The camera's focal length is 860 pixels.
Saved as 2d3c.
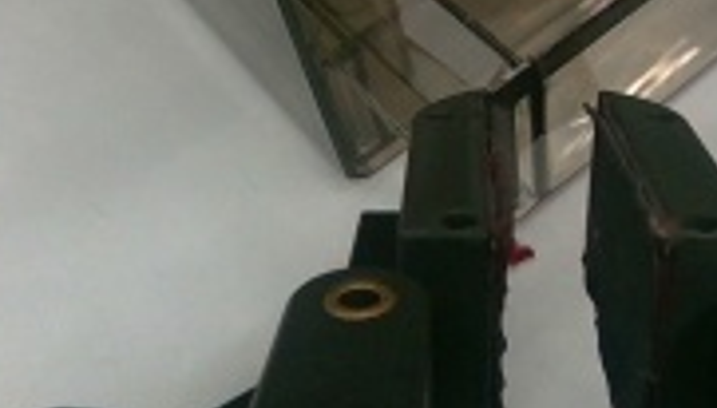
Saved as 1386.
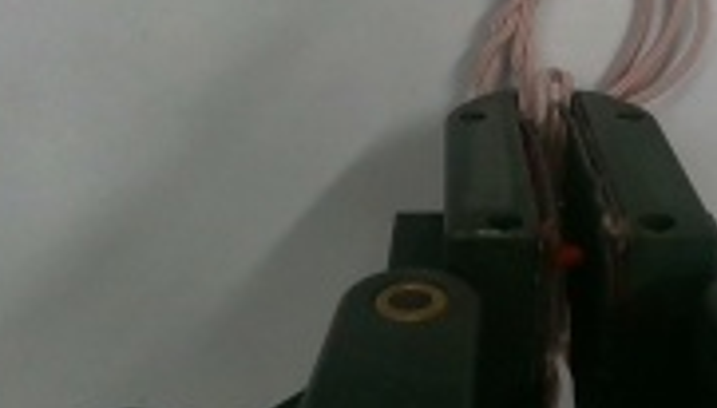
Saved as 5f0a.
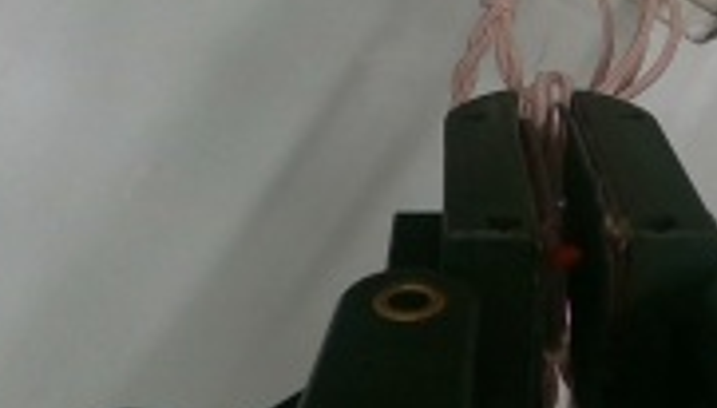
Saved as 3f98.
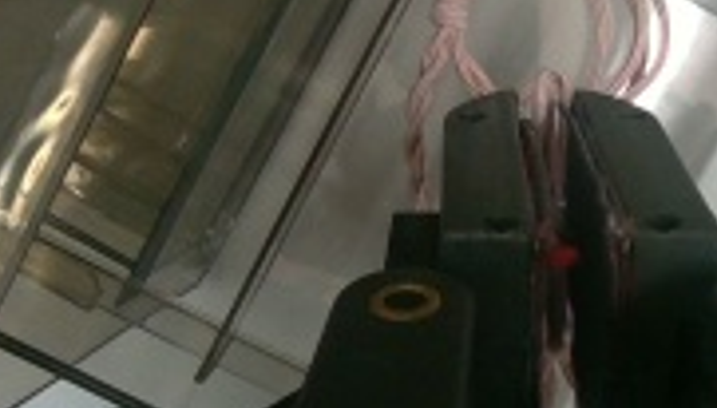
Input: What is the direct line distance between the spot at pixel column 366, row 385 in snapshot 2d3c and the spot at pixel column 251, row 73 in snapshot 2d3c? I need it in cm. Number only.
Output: 13.0
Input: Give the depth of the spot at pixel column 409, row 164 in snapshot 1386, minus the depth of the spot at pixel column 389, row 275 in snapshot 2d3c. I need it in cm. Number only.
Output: 4.0
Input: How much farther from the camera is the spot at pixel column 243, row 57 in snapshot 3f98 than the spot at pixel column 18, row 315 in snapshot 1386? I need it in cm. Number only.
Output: 3.1
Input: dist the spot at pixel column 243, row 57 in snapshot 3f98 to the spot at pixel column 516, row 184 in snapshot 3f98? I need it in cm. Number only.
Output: 7.9
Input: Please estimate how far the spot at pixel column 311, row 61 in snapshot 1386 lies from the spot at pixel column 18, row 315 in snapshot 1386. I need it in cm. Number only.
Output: 5.2
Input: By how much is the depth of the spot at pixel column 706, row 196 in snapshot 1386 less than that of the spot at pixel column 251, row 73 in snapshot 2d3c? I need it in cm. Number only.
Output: 7.4
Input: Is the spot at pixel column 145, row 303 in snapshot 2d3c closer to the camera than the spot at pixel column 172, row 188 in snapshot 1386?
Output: no
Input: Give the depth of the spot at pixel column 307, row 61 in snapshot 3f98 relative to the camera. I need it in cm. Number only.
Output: 15.4
